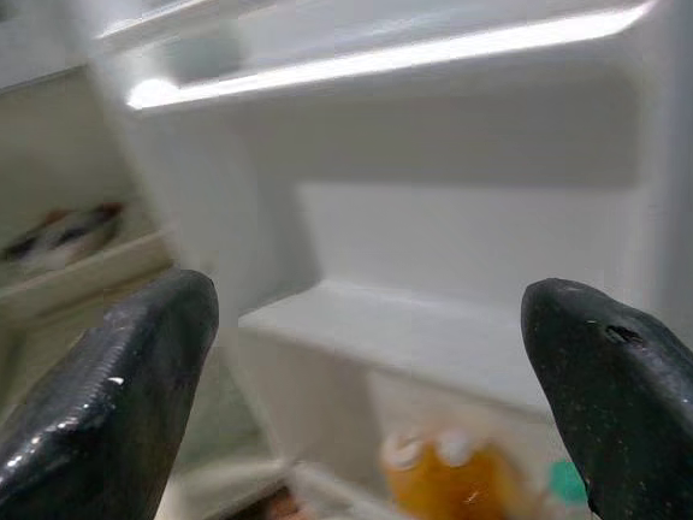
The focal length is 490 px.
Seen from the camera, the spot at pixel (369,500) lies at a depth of 55.3 centimetres.
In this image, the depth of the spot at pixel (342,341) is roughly 41.5 centimetres.
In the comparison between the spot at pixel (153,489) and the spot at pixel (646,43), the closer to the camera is the spot at pixel (153,489).
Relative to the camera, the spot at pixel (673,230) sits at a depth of 18.7 centimetres.
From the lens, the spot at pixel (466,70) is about 19.7 centimetres away.
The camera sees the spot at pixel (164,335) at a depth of 7.3 centimetres.
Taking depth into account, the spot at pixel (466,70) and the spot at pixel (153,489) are 18.5 centimetres apart.
